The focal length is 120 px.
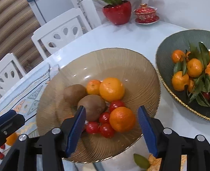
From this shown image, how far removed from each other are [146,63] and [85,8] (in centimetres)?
73.3

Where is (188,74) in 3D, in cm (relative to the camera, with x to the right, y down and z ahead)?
(15.8, -2.0, 18.6)

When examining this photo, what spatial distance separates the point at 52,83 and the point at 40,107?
7.4 cm

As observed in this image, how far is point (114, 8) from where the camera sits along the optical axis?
477mm

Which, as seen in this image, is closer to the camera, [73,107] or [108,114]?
[108,114]

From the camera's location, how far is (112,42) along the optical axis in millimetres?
462

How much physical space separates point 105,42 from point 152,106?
1.240ft

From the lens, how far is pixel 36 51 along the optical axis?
5.263 feet

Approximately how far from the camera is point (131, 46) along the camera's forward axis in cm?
40.1

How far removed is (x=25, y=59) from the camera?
157.9cm

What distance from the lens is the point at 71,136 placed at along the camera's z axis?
7.8 centimetres

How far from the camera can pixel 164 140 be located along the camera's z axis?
6.8cm

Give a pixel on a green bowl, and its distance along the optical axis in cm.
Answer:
[168,52], 24.4 cm

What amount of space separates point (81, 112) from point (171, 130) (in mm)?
78

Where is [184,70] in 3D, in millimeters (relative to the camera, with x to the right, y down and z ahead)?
(146, -26, 184)

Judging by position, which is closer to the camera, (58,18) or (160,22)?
(160,22)

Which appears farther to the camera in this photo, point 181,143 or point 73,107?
point 73,107

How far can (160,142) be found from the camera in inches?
2.66
